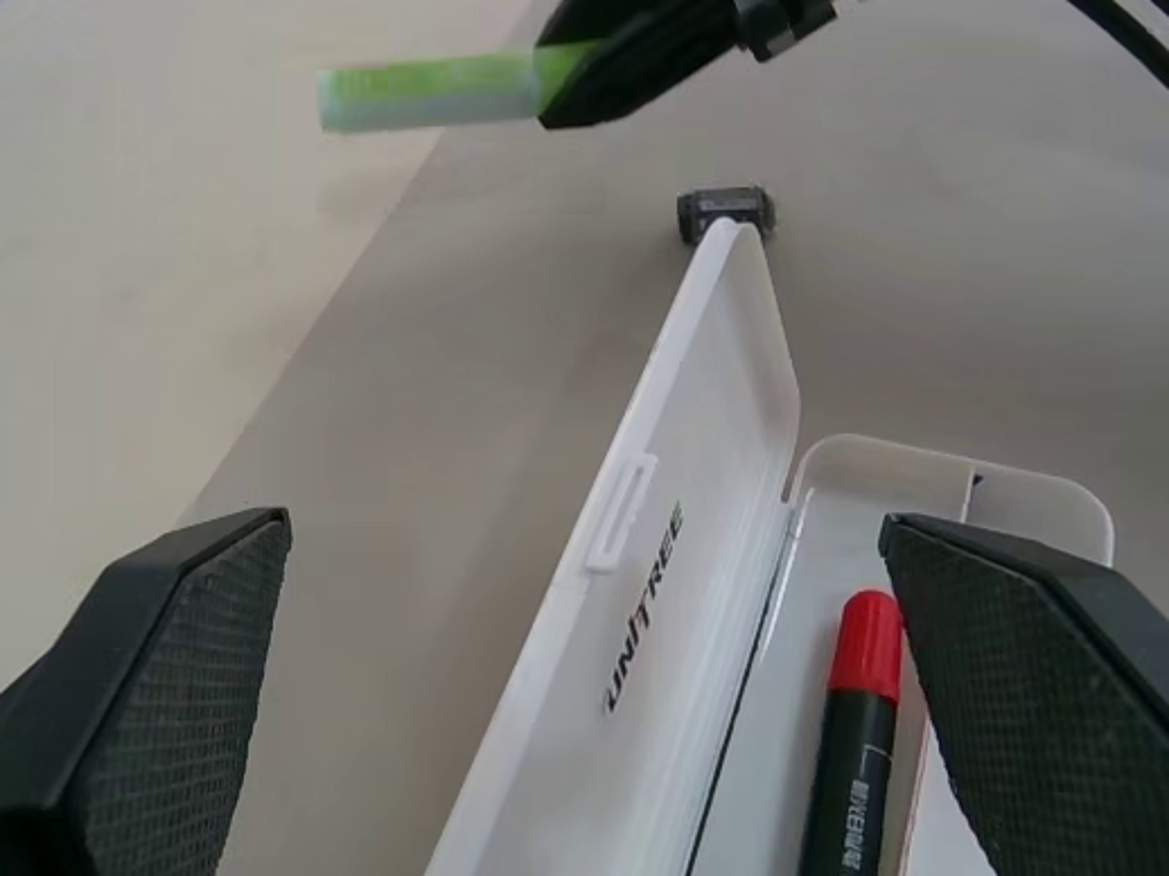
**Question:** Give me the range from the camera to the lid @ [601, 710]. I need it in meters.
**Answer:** 0.170m

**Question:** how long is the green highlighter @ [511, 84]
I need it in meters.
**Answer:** 0.076m

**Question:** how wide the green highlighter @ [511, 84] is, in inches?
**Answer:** 0.7in

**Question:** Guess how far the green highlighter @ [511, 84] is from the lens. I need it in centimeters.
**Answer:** 26.2cm

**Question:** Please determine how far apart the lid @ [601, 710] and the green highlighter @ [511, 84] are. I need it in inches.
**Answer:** 7.3in

